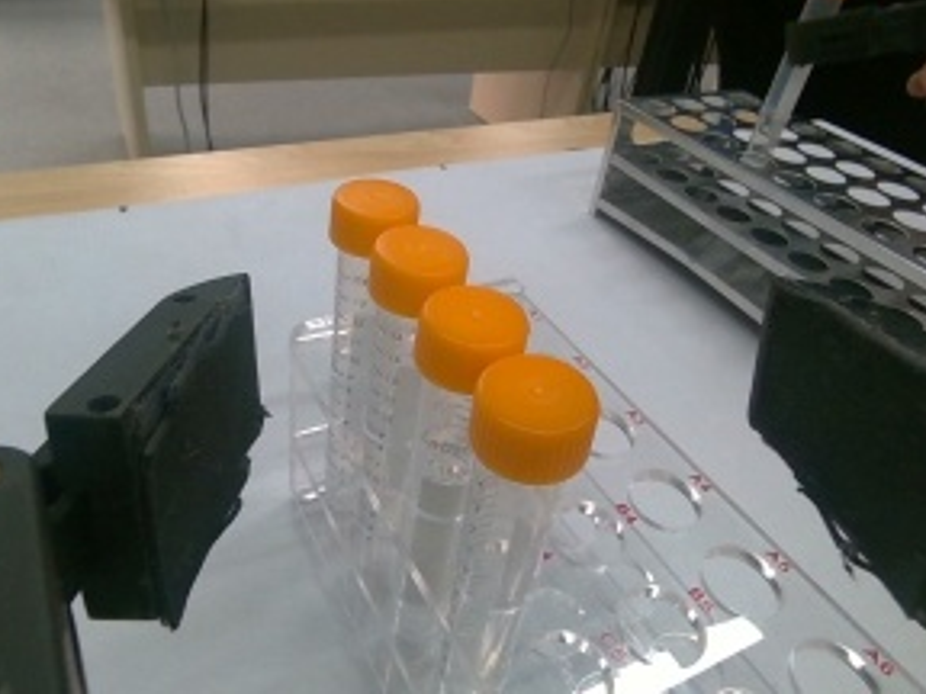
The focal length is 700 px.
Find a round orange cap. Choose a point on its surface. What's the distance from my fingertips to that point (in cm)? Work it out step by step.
Where the fingertips would meet: at (495, 320), depth ≈ 11.2 cm
Round orange cap: at (374, 204), depth ≈ 16.2 cm
Ahead = object depth - fingertip depth = 16.2 - 11.2 = 5.0 cm
Right of the fingertips ≈ -2.4 cm
Down from the fingertips ≈ -2.6 cm
Total distance = √(ahead² + right² + down²) = √(5.0² + (-2.4)² + (-2.6)²) = 6.1 cm
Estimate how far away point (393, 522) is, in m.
0.15
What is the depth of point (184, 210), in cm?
38.5
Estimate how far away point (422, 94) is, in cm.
254.4
